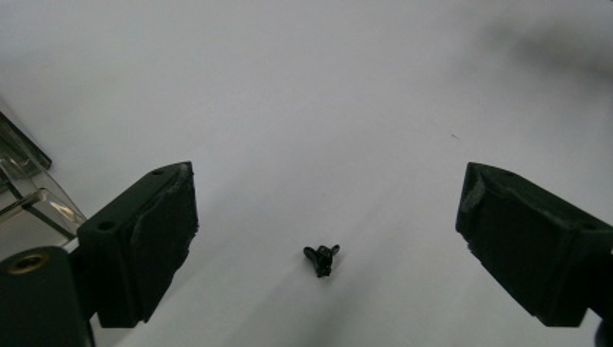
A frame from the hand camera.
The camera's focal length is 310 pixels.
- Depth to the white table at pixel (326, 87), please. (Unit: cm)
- 21.1 cm
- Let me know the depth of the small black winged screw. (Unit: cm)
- 13.8 cm
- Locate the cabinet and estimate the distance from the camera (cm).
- not in this picture
